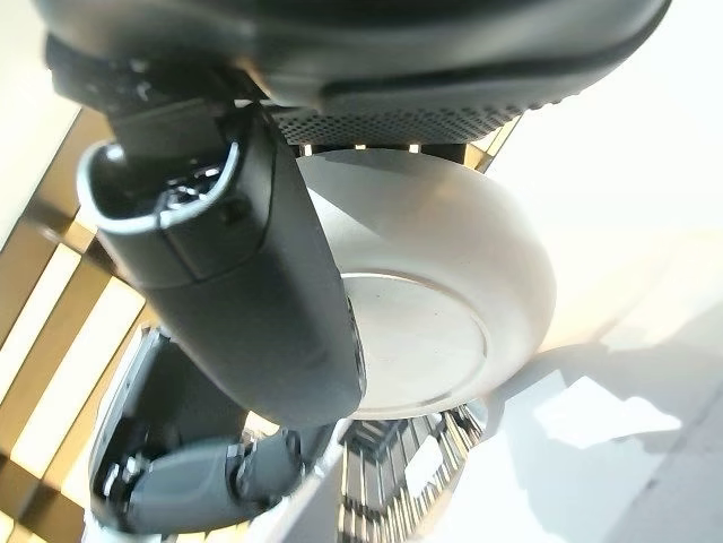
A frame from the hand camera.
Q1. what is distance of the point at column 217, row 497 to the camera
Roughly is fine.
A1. 16 centimetres.

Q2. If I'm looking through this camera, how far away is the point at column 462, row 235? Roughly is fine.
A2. 10 centimetres.

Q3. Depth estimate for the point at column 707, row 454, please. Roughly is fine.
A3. 12 centimetres.

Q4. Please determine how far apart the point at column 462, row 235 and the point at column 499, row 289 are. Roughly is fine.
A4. 2 centimetres.

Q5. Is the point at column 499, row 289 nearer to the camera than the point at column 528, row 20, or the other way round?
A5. The point at column 528, row 20.

